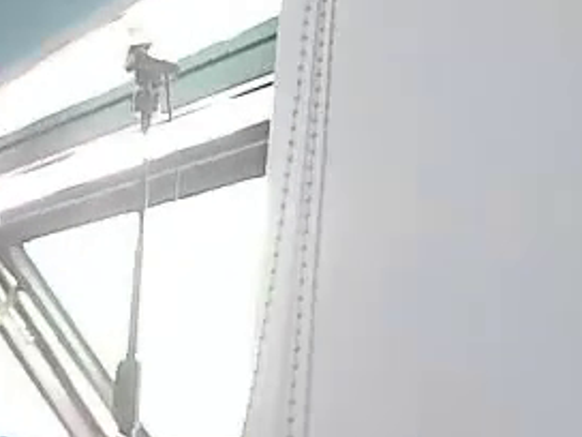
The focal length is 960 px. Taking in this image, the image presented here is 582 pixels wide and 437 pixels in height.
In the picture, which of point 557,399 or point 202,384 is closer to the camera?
point 557,399

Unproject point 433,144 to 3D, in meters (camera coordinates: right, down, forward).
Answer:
(0.096, -0.051, 0.659)

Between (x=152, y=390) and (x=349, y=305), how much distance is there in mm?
417

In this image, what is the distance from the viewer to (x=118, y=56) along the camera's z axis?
1200 millimetres

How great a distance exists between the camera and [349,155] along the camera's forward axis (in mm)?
716

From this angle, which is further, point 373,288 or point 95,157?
point 95,157

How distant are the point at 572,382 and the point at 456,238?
131mm

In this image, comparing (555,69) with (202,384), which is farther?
(202,384)

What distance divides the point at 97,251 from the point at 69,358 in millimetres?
130

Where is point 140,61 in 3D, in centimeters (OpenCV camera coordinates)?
(-16.2, -17.0, 113.1)

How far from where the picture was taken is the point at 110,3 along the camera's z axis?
1.025 meters

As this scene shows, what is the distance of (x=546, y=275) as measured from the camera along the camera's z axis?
1.875 ft

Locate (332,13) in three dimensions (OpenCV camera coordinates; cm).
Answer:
(3.3, -15.2, 75.0)

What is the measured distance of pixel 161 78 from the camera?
1.106 m

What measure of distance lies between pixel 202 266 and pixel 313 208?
309mm

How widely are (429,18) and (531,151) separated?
135 mm

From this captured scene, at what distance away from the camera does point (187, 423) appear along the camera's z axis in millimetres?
987

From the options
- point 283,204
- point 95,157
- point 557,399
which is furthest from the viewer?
point 95,157

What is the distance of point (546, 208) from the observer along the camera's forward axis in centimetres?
58.1

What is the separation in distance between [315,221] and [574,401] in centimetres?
26.0

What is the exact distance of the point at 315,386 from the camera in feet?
2.306

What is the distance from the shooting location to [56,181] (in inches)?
49.80

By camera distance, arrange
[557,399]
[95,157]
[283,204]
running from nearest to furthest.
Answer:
[557,399]
[283,204]
[95,157]
